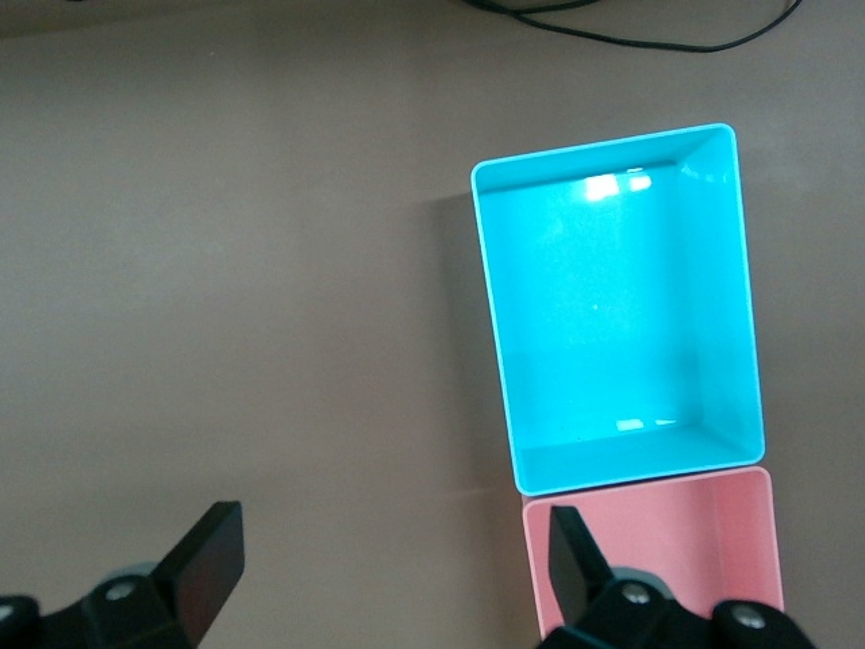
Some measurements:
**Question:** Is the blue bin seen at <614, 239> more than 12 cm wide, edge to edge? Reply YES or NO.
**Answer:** YES

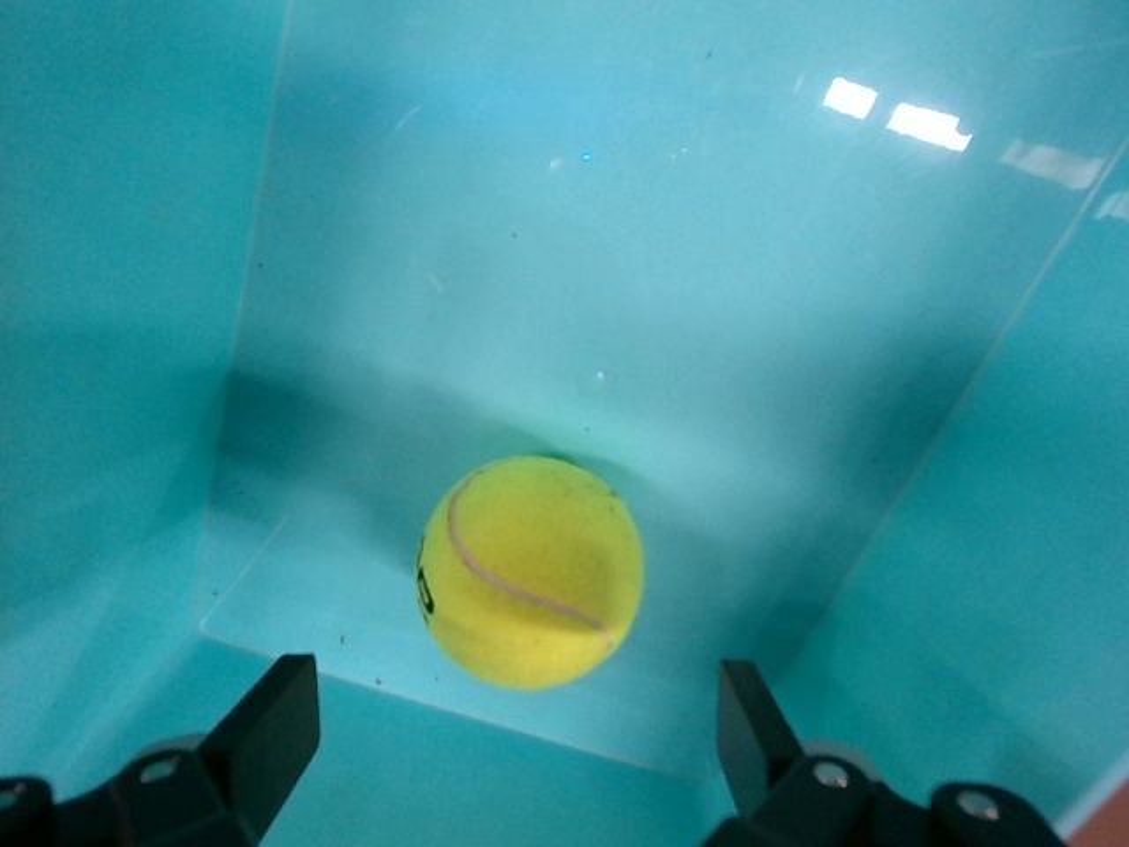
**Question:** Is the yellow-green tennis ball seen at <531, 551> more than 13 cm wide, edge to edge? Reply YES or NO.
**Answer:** NO

